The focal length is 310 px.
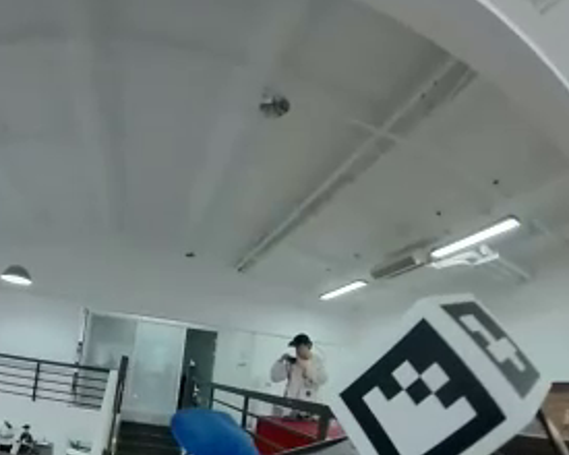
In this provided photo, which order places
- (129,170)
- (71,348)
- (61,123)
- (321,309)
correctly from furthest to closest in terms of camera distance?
(321,309) > (71,348) > (129,170) > (61,123)

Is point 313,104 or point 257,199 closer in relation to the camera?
point 313,104

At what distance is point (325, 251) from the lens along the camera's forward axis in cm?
595.8

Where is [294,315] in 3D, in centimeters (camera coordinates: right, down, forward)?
(29.1, 191.4, 708.5)

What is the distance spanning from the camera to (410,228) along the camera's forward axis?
500.8 cm

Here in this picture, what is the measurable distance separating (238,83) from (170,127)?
919mm

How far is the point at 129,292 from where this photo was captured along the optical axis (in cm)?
572.8

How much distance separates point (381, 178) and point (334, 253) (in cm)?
215.8

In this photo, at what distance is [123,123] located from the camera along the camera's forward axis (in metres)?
3.23

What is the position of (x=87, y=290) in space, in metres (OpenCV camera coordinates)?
(-3.852, 1.104, 5.353)

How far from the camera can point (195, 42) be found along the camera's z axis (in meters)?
2.59

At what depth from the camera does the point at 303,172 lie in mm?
4239

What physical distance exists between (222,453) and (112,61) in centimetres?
323.2

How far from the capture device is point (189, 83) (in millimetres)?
2957

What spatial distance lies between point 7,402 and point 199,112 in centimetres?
607.6

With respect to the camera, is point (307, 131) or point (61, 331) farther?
point (61, 331)

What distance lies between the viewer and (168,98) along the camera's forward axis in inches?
120.78

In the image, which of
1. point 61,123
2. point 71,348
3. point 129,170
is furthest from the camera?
point 71,348

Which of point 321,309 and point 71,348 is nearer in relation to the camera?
point 71,348

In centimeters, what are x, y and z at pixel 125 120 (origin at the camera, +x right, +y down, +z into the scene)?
(-161.0, -126.4, 322.0)

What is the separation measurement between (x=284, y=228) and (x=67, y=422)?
17.580 ft

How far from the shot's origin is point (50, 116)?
2889 mm

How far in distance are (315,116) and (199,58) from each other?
4.108 feet
